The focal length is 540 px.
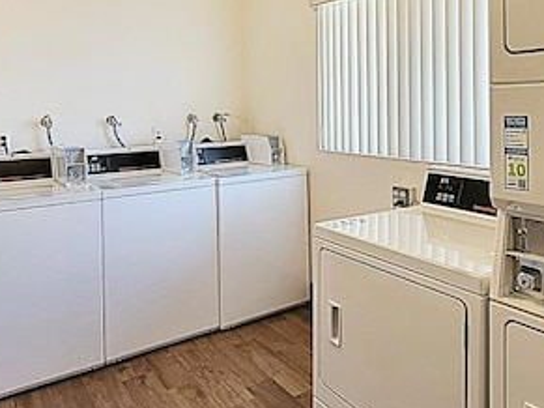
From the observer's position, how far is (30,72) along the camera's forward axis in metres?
3.26

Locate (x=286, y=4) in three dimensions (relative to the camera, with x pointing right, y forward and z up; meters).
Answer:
(0.11, 3.56, 1.39)

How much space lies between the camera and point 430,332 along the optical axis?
1559mm

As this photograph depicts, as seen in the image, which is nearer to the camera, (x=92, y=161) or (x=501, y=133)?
(x=501, y=133)

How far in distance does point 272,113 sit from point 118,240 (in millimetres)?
1485

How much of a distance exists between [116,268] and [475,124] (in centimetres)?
197

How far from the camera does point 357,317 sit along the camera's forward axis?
1.83 metres

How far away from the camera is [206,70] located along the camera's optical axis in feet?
12.9

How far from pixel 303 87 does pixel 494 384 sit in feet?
8.11

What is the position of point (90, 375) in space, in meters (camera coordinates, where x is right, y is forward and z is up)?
(-0.92, 3.00, -0.84)

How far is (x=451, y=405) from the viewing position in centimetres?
153

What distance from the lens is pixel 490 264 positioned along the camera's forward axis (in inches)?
59.1

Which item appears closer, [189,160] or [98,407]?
[98,407]

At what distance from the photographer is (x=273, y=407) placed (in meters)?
2.66

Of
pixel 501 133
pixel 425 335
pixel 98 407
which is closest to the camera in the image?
pixel 501 133

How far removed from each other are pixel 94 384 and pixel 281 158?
1764mm

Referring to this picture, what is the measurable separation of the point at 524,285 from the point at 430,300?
0.90 ft

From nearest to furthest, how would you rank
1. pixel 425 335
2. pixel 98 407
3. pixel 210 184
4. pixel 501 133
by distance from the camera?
1. pixel 501 133
2. pixel 425 335
3. pixel 98 407
4. pixel 210 184

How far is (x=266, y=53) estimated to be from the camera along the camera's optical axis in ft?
12.7

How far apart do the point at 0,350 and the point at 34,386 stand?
10.5 inches

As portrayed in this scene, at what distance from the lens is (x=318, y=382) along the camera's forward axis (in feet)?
6.77

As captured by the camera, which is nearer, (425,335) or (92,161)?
(425,335)

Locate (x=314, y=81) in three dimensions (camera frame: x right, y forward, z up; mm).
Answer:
(285, 3393, 806)
